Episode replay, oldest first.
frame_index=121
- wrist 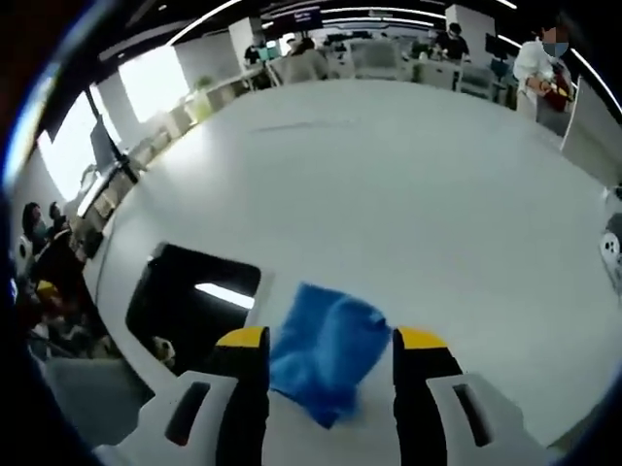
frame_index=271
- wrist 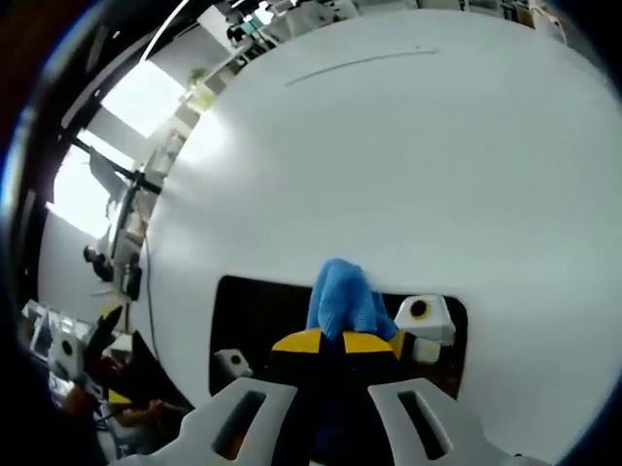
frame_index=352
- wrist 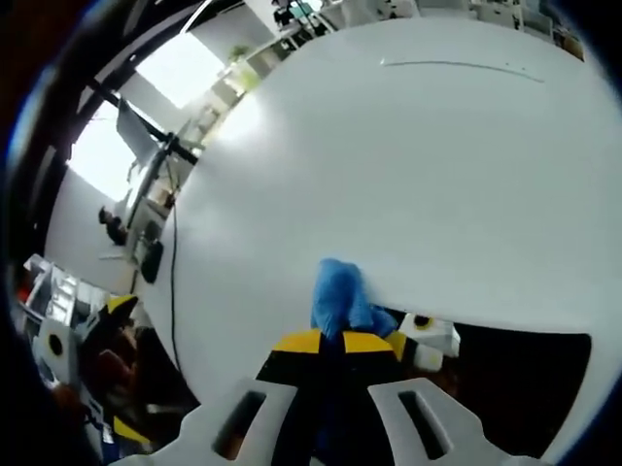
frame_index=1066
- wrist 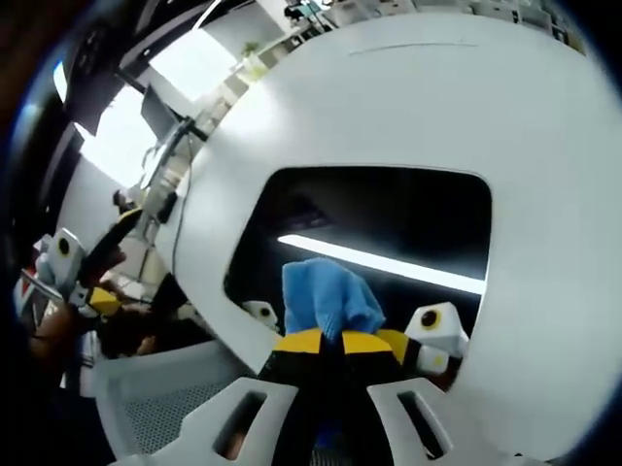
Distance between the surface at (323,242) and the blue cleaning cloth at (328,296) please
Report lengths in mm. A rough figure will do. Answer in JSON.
{"result_mm": 59}
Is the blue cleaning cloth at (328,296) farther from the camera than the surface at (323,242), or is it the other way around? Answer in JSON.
{"result": "surface at (323,242)"}
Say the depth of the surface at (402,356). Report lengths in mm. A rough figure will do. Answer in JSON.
{"result_mm": 99}
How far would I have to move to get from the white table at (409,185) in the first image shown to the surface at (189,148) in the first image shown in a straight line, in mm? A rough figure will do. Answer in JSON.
{"result_mm": 678}
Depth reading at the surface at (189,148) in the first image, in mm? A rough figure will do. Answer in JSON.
{"result_mm": 539}
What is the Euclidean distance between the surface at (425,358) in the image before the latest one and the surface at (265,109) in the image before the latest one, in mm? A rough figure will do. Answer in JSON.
{"result_mm": 493}
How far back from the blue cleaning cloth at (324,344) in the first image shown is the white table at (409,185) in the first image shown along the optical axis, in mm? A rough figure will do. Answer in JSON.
{"result_mm": 119}
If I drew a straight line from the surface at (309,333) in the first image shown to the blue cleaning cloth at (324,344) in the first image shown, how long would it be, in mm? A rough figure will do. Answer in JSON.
{"result_mm": 18}
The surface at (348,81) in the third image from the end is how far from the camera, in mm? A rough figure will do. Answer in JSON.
{"result_mm": 241}
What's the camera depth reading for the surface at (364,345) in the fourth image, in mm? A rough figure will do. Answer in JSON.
{"result_mm": 86}
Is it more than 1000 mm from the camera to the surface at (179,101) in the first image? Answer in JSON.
{"result": true}
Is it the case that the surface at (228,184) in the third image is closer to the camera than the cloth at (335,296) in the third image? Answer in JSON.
{"result": false}
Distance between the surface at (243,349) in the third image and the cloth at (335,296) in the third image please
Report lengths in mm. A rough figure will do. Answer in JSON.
{"result_mm": 128}
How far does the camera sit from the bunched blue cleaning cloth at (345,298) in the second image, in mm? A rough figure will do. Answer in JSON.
{"result_mm": 108}
